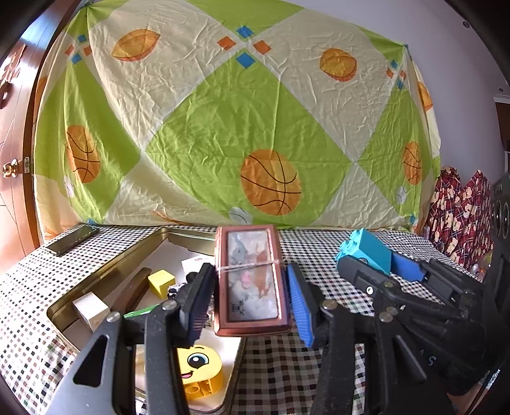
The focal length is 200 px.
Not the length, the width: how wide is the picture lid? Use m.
0.038
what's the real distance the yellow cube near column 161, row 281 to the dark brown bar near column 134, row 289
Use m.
0.039
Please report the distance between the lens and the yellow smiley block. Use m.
0.108
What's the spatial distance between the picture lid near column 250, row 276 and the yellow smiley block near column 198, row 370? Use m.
0.088
